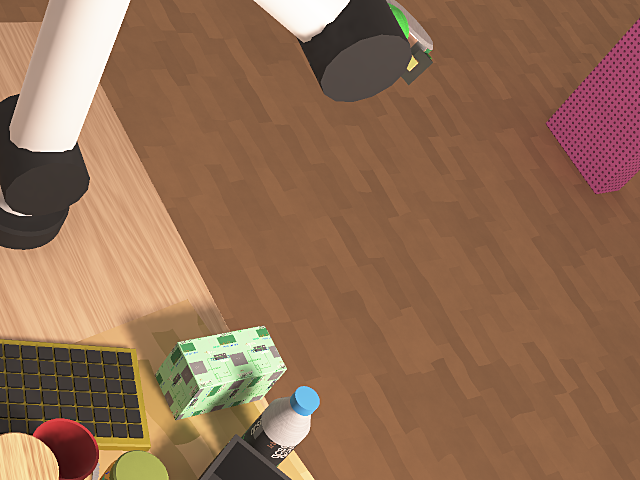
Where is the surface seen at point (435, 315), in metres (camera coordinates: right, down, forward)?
(0.290, 0.190, 3.002)

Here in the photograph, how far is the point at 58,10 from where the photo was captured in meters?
1.200

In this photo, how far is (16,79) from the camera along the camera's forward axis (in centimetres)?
160.5

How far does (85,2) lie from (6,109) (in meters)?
0.249

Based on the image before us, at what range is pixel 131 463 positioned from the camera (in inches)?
45.94

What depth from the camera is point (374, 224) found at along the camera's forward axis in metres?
3.104

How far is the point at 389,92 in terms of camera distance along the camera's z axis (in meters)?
3.495

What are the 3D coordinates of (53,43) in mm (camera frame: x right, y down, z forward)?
(-274, -202, 1226)

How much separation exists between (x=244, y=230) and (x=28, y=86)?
1.588 metres

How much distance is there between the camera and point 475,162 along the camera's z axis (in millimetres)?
3486

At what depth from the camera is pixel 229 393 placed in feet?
4.588

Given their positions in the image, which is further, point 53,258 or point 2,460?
point 53,258

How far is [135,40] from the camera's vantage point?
122.02 inches

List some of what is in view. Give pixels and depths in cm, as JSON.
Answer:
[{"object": "bottle", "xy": [283, 425], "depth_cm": 131.1}]

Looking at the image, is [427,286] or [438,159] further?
[438,159]

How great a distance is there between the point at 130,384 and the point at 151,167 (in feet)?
5.001

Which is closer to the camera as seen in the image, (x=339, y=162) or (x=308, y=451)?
(x=308, y=451)

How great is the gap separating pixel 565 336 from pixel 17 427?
2161 mm
